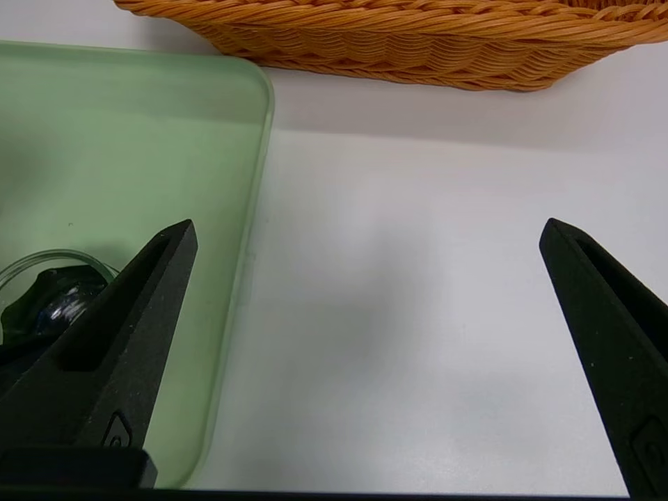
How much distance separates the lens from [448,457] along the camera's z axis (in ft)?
0.754

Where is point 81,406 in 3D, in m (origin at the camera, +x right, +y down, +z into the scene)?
(-0.039, 0.024, 0.069)

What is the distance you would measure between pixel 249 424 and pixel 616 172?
26.6 centimetres

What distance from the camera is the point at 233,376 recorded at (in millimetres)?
246

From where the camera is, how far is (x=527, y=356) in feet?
0.807

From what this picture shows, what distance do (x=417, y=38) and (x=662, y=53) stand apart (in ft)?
0.657

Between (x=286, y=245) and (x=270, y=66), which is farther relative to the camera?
(x=270, y=66)

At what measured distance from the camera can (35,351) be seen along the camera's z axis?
214mm

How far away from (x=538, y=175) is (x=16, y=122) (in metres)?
0.348

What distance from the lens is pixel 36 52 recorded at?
0.318m

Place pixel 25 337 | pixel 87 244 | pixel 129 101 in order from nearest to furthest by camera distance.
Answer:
pixel 25 337
pixel 87 244
pixel 129 101

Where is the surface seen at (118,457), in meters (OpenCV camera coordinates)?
(-0.029, 0.028, 0.061)

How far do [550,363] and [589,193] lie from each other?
0.358 ft

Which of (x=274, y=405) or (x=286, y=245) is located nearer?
(x=274, y=405)

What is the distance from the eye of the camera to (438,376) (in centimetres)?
24.4

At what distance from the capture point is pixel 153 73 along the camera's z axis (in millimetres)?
313

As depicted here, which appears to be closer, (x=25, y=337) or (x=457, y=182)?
(x=25, y=337)

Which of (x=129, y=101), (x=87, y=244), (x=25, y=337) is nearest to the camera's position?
(x=25, y=337)

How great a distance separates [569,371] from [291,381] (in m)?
0.150

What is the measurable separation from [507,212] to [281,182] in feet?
0.460

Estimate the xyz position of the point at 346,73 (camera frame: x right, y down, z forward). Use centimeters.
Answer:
(0.8, -11.8, 30.3)

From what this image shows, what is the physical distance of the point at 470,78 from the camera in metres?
0.282

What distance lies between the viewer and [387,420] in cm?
23.7
